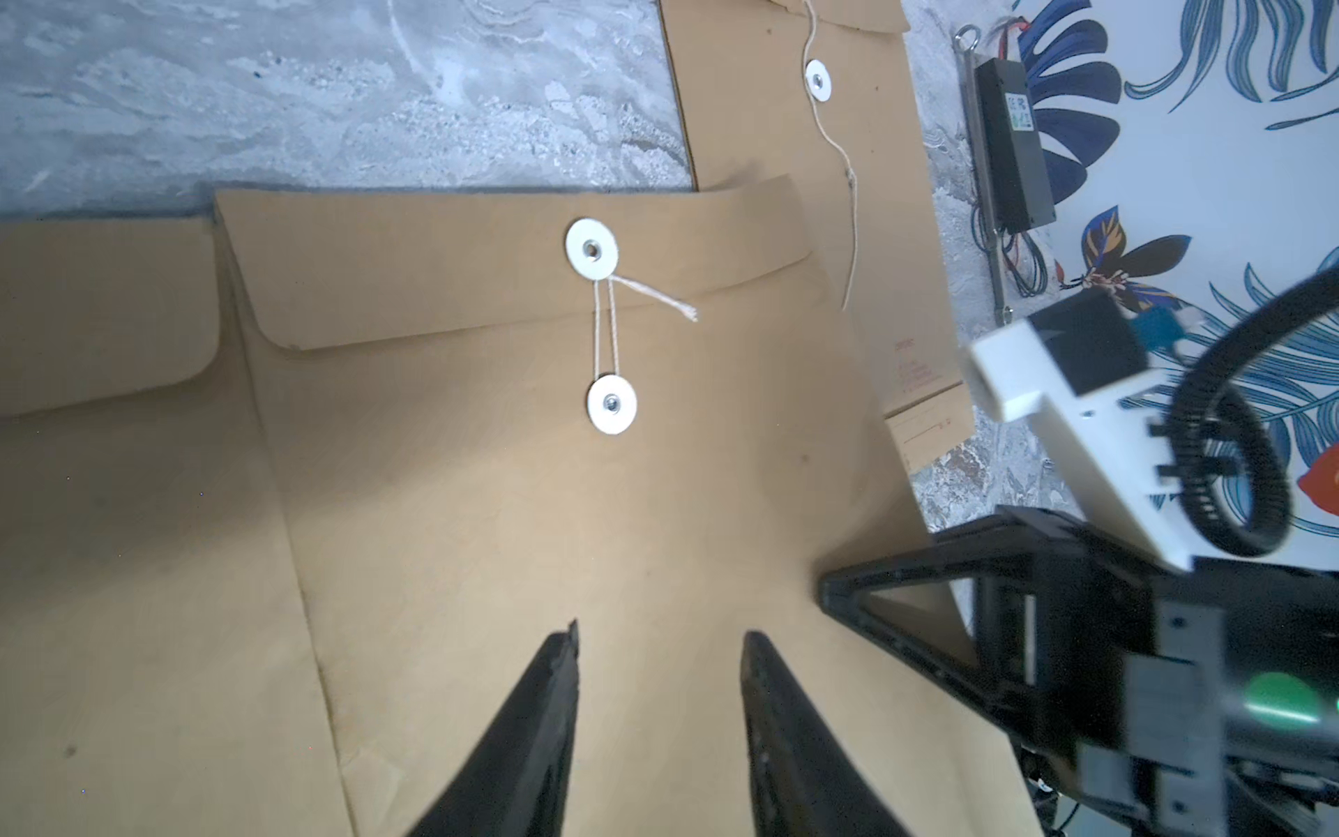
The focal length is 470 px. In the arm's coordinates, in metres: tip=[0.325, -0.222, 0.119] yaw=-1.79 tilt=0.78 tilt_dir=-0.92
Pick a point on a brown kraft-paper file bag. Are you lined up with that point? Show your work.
Brown kraft-paper file bag: pixel (481, 521)
Where the gripper would land if it went straight down: (516, 561)
Gap right in the picture: about -0.014 m
Gap up in the picture: about 0.015 m
Picture right, in the arm's axes = (cos(yaw), sin(yaw)) = (cos(-1.79), sin(-1.79)) = (-0.217, -0.976)
Picture up, in the arm's axes = (-sin(yaw), cos(yaw)) = (0.976, -0.217)
Move = gap right * picture right + gap up * picture up = -0.014 * (-0.217, -0.976) + 0.015 * (0.976, -0.217) = (0.018, 0.010) m
Goal = tip + move = (0.325, -0.222) + (0.018, 0.010) = (0.343, -0.212) m
Distance to move = sqrt(0.018^2 + 0.010^2) = 0.021 m
Lined up (within 0.02 m)? 0.021 >= 0.02, so no
